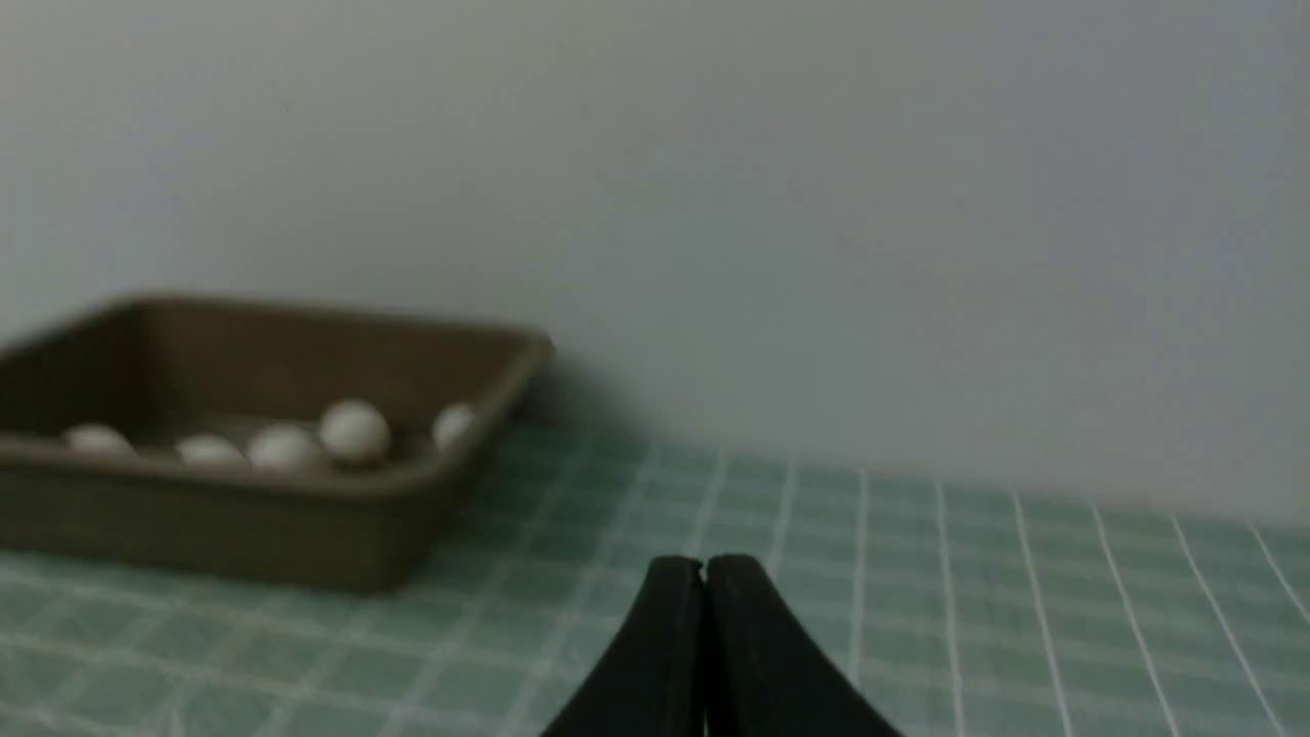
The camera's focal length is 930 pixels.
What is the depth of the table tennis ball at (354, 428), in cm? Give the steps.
Physical size ≈ 4.2 cm
Opposite edges: (354, 399), (354, 464)
Apparent size = 464 - 399 = 65 px
Distance = focal length * physical size / apparent size = 930 * 4.2 / 65 = 60.1 cm
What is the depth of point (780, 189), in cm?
55.7
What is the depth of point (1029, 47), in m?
0.500
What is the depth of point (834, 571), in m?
0.543
